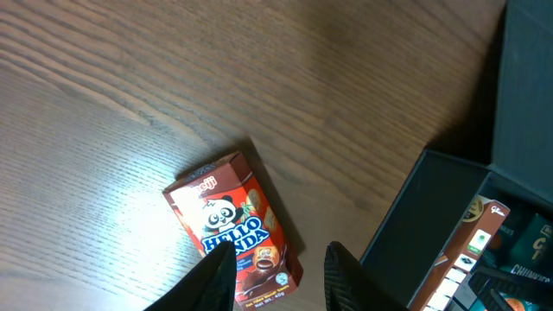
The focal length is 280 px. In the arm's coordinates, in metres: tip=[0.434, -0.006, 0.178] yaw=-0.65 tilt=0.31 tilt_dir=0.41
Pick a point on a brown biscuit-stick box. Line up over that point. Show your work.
Brown biscuit-stick box: pixel (488, 212)
Where the gripper would land: (247, 155)
Gap right in the image ≈ 0.194 m
Gap up in the image ≈ -0.035 m
Image right, in the arm's axes = (cos(yaw), sin(yaw)) = (cos(-0.65), sin(-0.65)) = (0.796, -0.605)
Image up, in the arm's axes = (-sin(yaw), cos(yaw)) = (0.605, 0.796)
Move = gap right × image right + gap up × image up = 0.194 × (0.796, -0.605) + (-0.035) × (0.605, 0.796) = (0.133, -0.145) m
Goal = tip + move = (0.434, -0.006) + (0.133, -0.145) = (0.567, -0.151) m
Distance to move = √(0.133² + (-0.145)²) = 0.197 m
Already lined up (within 0.02 m)? 0.197 ≥ 0.02, so no
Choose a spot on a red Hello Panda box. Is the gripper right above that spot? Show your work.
Red Hello Panda box: pixel (218, 201)
Where the gripper would land: (247, 155)
Gap right in the image ≈ -0.027 m
Gap up in the image ≈ -0.032 m
Image right, in the arm's axes = (cos(yaw), sin(yaw)) = (cos(-0.65), sin(-0.65)) = (0.796, -0.605)
Image up, in the arm's axes = (-sin(yaw), cos(yaw)) = (0.605, 0.796)
Move = gap right × image right + gap up × image up = -0.027 × (0.796, -0.605) + (-0.032) × (0.605, 0.796) = (-0.041, -0.009) m
Goal = tip + move = (0.434, -0.006) + (-0.041, -0.009) = (0.393, -0.015) m
Distance to move = √((-0.041)² + (-0.009)²) = 0.042 m
Lined up (within 0.02 m)? 0.042 ≥ 0.02, so no
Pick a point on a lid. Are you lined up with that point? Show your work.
Lid: pixel (523, 133)
Where the gripper would land: (247, 155)
Gap right in the image ≈ 0.232 m
Gap up in the image ≈ 0.028 m
Image right, in the arm's axes = (cos(yaw), sin(yaw)) = (cos(-0.65), sin(-0.65)) = (0.796, -0.605)
Image up, in the arm's axes = (-sin(yaw), cos(yaw)) = (0.605, 0.796)
Move = gap right × image right + gap up × image up = 0.232 × (0.796, -0.605) + 0.028 × (0.605, 0.796) = (0.202, -0.118) m
Goal = tip + move = (0.434, -0.006) + (0.202, -0.118) = (0.636, -0.124) m
Distance to move = √(0.202² + (-0.118)²) = 0.234 m
Lined up (within 0.02 m)? 0.234 ≥ 0.02, so no
